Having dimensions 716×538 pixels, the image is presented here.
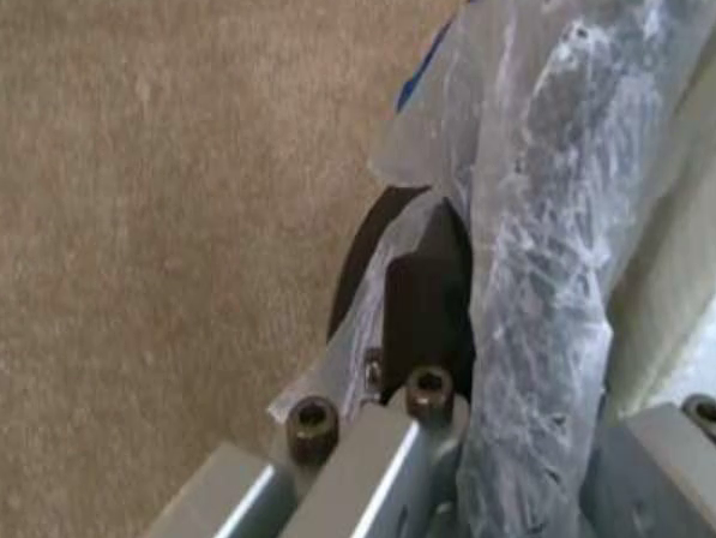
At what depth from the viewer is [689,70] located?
0.09 meters

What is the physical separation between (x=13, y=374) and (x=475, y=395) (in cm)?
37.0

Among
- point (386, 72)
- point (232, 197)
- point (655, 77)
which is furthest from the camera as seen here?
point (386, 72)

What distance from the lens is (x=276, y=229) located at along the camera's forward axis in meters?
0.45

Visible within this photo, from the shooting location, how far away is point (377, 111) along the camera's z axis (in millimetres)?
502

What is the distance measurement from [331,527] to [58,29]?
1.446 ft

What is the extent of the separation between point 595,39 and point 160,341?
1.224 feet

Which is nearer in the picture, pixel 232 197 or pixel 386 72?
pixel 232 197

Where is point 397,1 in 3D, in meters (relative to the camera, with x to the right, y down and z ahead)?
(0.037, -0.184, 0.533)

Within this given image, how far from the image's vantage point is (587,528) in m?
0.10

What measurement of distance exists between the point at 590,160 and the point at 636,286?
0.092 ft

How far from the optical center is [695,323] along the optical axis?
101mm

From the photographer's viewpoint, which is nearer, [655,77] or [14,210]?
[655,77]

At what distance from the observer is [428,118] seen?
14.9 centimetres

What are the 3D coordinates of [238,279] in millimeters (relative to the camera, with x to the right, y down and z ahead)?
(-86, 5, 438)

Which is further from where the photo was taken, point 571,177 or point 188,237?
point 188,237

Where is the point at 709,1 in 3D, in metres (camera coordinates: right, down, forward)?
(0.055, -0.032, 0.086)

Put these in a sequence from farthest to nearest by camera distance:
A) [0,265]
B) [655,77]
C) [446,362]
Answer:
[0,265] → [446,362] → [655,77]

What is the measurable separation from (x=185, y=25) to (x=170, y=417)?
0.22 meters

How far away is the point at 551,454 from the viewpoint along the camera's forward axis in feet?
0.30

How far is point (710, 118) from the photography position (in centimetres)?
9.6

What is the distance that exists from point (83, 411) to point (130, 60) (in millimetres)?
191

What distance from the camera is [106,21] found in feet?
1.46
